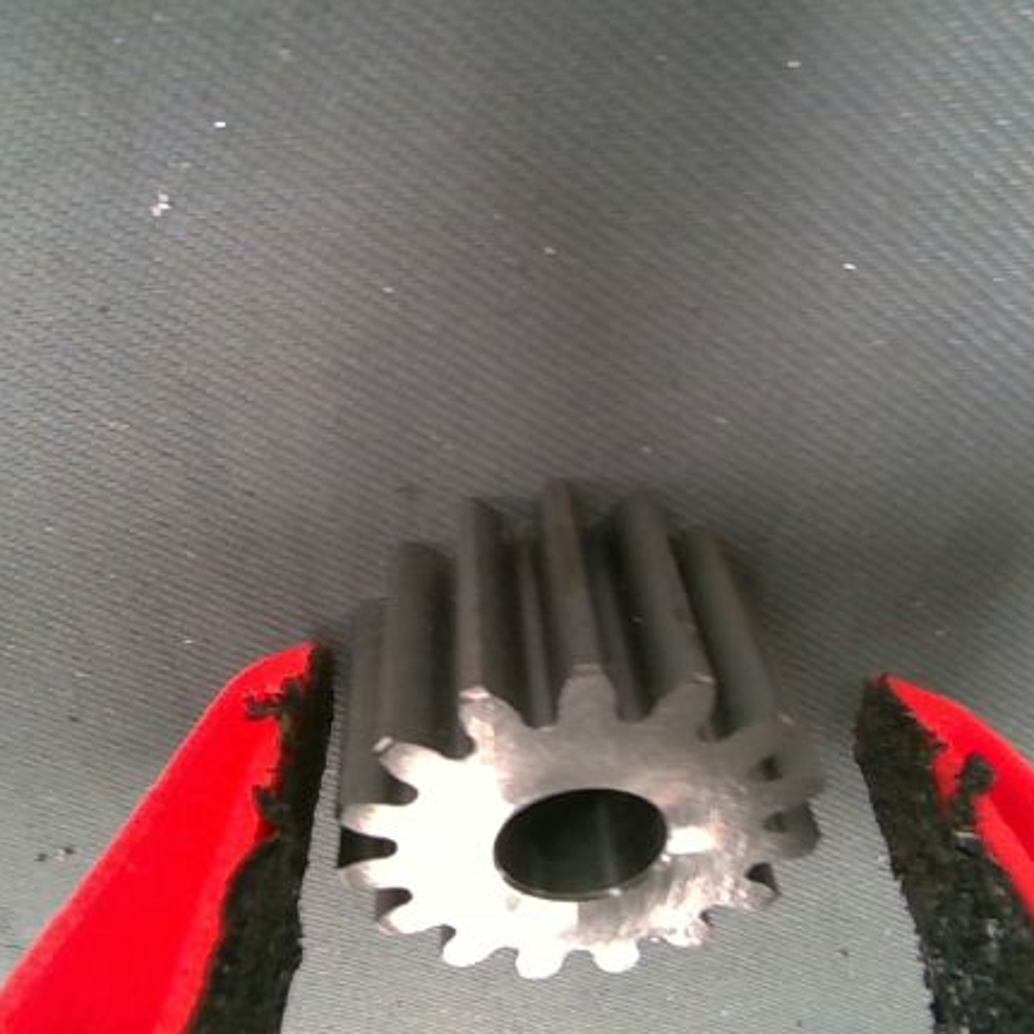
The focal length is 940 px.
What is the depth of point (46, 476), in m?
0.08
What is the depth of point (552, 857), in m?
0.09
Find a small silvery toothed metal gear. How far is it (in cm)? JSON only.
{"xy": [576, 771], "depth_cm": 7.4}
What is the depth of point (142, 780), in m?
0.11
